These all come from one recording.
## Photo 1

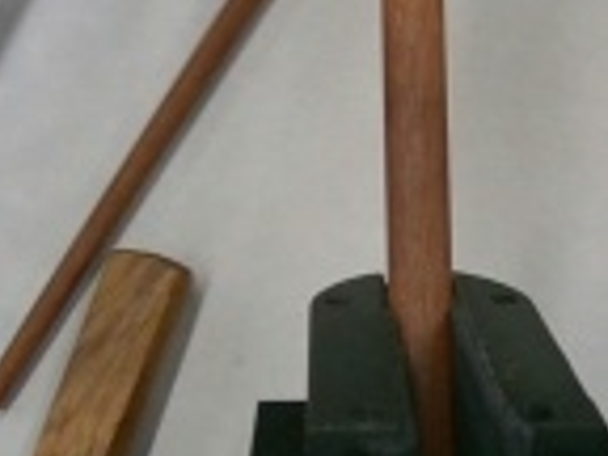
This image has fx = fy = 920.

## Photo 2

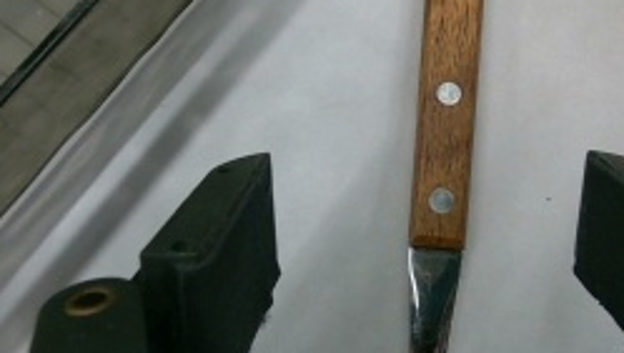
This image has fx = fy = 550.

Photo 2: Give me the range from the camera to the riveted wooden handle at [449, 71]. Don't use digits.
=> one hundred thirty-two millimetres
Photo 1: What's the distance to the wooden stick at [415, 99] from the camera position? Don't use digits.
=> ninety-four millimetres
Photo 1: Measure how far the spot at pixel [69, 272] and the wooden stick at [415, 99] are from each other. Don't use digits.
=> one hundred six millimetres
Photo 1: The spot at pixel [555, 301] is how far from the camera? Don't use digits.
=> one hundred seventy-five millimetres
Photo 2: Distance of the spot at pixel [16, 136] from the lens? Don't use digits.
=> one hundred twenty-nine millimetres
